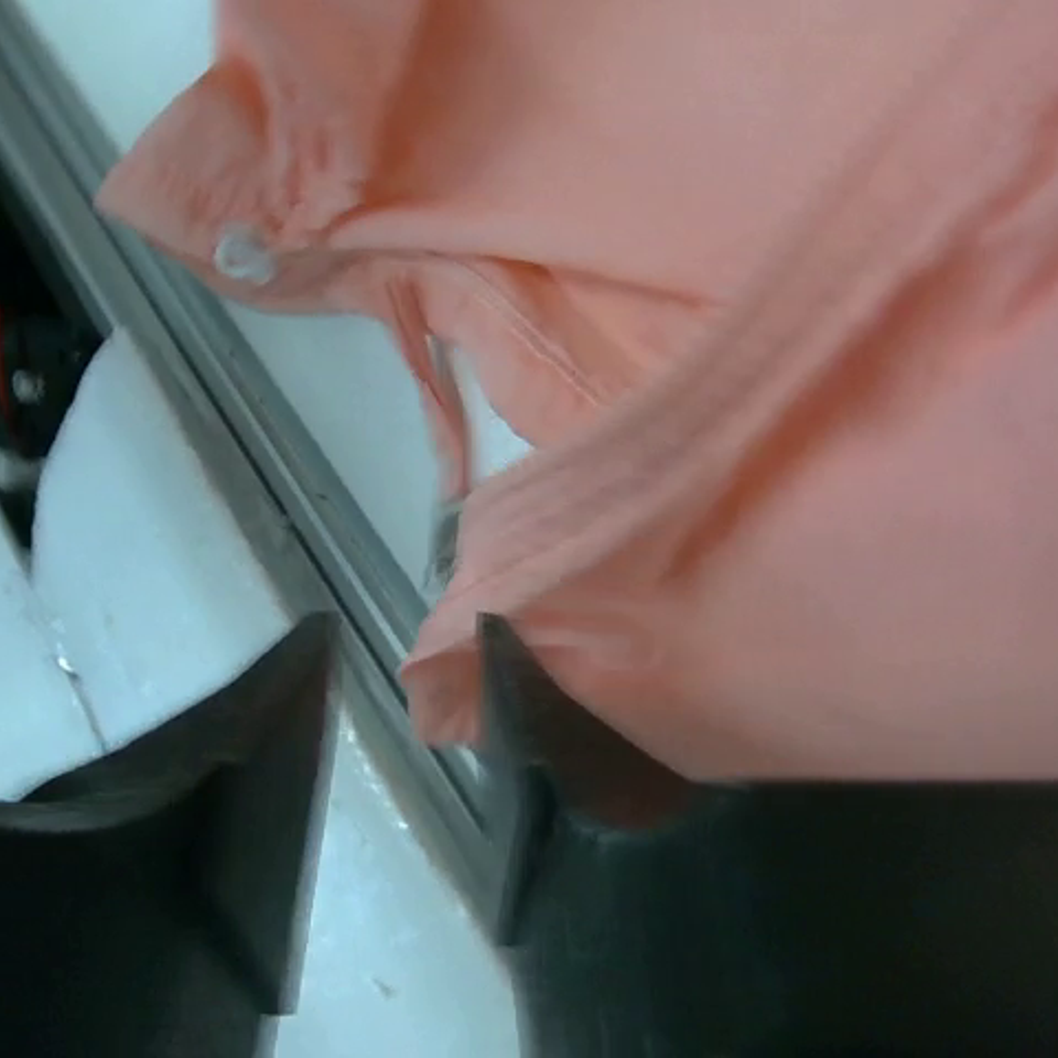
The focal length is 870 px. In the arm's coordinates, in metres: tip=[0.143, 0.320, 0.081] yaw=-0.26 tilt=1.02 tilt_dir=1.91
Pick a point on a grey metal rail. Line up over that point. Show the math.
Grey metal rail: at (230, 452)
Going straight down, the gripper lands at: (554, 601)
Gap right in the image ~ -0.138 m
Gap up in the image ~ 0.030 m
Image right, in the arm's axes = (cos(yaw), sin(yaw)) = (cos(-0.26), sin(-0.26)) = (0.966, -0.257)
Image up, in the arm's axes = (-sin(yaw), cos(yaw)) = (0.257, 0.966)
Move = gap right * image right + gap up * image up = -0.138 * (0.966, -0.257) + 0.030 * (0.257, 0.966) = (-0.126, 0.064) m
New position = tip + move = (0.143, 0.320) + (-0.126, 0.064) = (0.017, 0.384) m
Distance to move = sqrt((-0.126)**2 + 0.064**2) = 0.141 m
Lined up before moving (within 0.02 m)? 0.141 >= 0.02, so no
